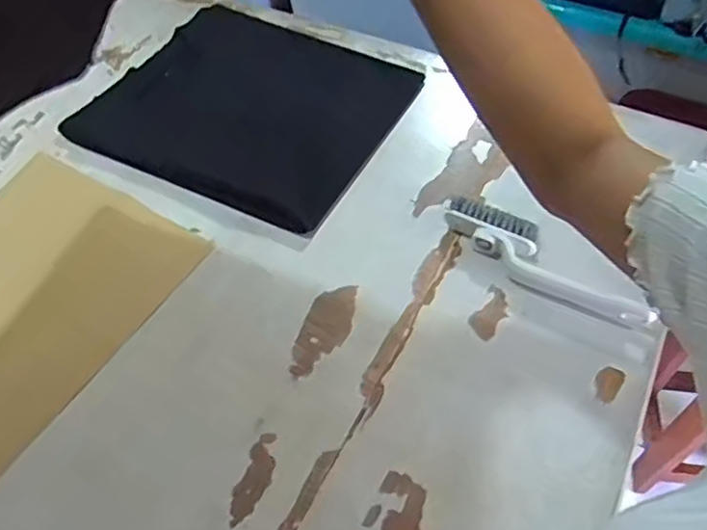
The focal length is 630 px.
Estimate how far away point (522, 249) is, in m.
0.59
